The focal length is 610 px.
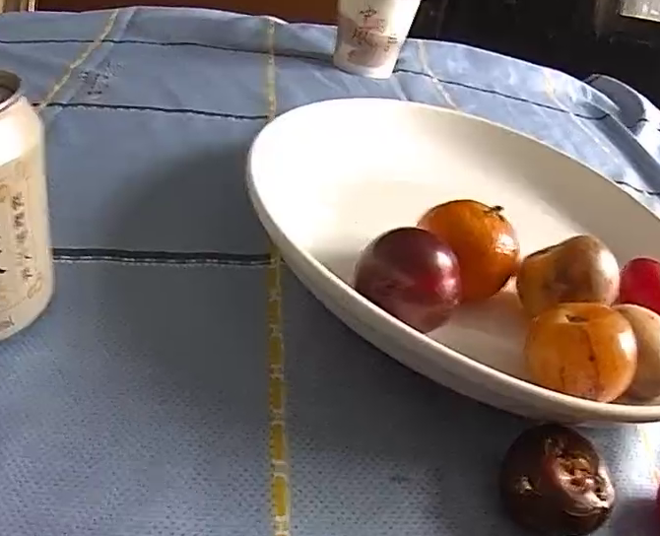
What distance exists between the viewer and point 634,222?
35.1 centimetres

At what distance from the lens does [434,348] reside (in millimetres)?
187

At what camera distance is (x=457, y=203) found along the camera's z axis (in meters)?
0.255

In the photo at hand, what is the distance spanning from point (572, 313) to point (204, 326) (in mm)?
141

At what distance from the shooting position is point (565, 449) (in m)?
0.190

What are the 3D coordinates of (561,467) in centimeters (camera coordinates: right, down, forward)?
(7.8, 6.4, 18.3)

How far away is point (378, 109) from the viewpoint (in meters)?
0.364

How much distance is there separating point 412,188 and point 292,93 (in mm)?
162

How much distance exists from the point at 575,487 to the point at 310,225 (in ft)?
0.545

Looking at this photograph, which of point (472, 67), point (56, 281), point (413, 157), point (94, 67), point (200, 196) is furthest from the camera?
point (472, 67)

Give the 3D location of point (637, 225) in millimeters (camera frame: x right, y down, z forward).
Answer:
(192, -35, 349)

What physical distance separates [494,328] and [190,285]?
0.130m

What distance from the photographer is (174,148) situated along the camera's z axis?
0.348 meters

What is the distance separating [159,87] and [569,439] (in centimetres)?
36.5

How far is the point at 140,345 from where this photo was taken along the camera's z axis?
217 millimetres

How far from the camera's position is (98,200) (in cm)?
29.0

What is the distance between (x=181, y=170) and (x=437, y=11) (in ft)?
3.671

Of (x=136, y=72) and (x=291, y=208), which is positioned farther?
(x=136, y=72)

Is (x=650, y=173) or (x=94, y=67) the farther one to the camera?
(x=650, y=173)

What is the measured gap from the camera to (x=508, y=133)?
0.390m

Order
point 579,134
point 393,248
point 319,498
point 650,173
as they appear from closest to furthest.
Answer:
point 319,498 → point 393,248 → point 650,173 → point 579,134

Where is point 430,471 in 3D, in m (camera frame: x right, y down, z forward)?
(0.035, 0.068, 0.196)

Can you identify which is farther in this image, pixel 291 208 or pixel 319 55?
pixel 319 55
